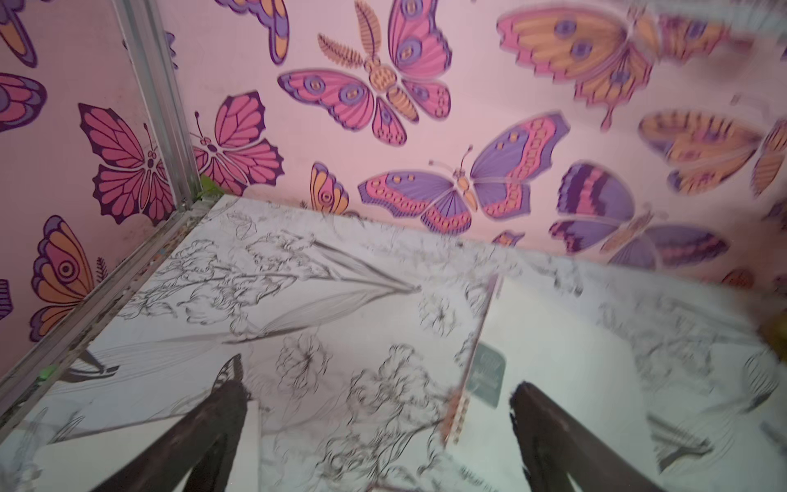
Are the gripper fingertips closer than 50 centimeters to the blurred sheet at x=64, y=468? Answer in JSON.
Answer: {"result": true}
